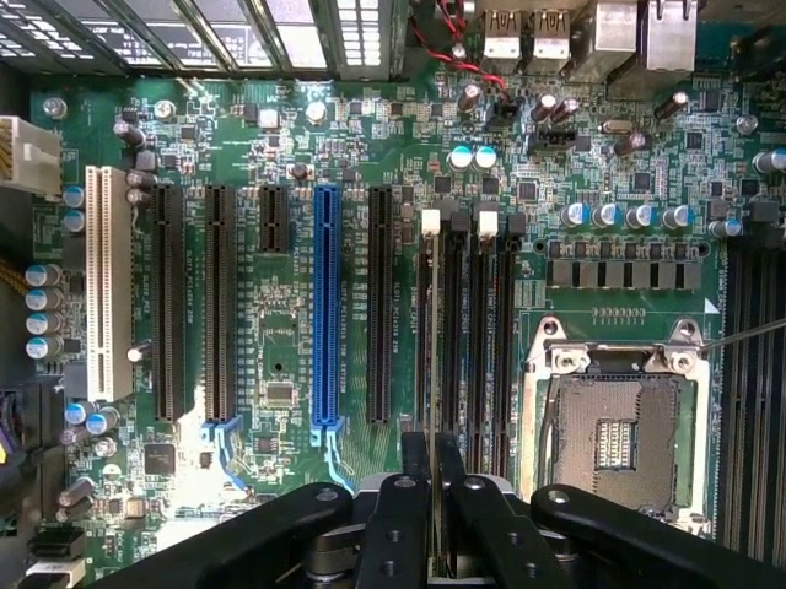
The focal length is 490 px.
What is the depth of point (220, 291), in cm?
18.6
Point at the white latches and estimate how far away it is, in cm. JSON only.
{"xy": [430, 221], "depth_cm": 17.3}
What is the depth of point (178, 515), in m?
0.19
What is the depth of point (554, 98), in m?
0.18
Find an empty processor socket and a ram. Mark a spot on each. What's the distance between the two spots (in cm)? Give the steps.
Empty processor socket: pixel (620, 430), depth ~ 19.4 cm
Ram: pixel (430, 322), depth ~ 19.0 cm
Gap across the image ~ 8.9 cm
Depth gap = 19.4 - 19.0 = 0.4 cm
Total distance = sqrt(gap across the image**2 + depth gap**2) = sqrt(8.9**2 + 0.4**2) = 8.9 cm
